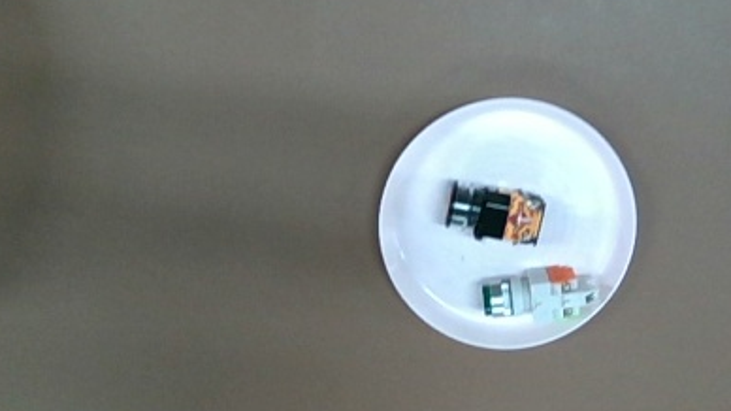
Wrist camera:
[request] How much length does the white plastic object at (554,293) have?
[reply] 8.4 centimetres end to end.
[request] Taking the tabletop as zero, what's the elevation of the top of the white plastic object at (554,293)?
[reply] It reaches 3.3 centimetres.
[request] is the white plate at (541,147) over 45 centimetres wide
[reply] no
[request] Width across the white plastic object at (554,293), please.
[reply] I'd estimate 3.8 centimetres.
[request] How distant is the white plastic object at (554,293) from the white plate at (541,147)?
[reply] approx 10.4 centimetres
